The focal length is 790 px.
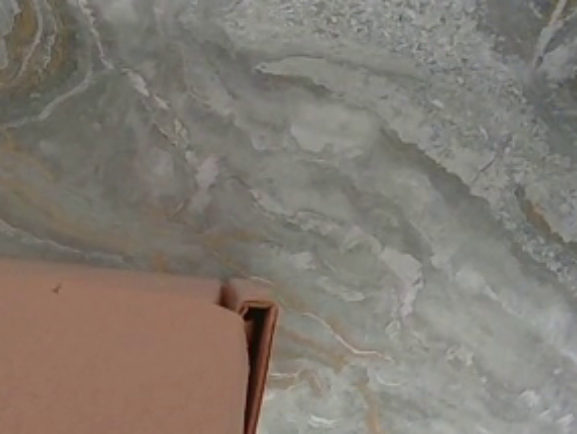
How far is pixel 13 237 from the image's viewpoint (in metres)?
0.216

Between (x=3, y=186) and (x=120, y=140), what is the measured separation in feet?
0.117

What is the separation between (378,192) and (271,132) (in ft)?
0.114

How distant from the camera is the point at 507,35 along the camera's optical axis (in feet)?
0.760

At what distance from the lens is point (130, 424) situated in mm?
93

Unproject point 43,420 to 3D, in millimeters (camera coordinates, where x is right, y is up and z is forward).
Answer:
(-30, -25, 93)

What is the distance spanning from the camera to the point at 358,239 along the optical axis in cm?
22.4

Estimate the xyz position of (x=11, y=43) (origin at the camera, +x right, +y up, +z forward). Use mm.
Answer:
(-80, 50, 220)

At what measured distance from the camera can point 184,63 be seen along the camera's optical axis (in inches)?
8.80

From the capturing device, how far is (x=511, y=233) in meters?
0.228

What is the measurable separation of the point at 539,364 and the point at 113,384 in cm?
15.8

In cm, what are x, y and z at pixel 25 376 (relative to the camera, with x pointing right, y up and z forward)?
(-3.4, -2.1, 9.9)

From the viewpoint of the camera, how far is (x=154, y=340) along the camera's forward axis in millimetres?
108

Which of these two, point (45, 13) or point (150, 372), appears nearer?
point (150, 372)

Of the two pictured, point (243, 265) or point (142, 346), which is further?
point (243, 265)

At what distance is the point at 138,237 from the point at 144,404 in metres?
0.126

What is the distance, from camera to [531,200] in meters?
0.229

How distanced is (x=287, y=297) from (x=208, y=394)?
0.123 meters

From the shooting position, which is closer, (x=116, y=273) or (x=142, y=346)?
(x=142, y=346)

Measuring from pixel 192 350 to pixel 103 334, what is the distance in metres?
0.013

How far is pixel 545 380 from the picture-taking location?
0.740 feet
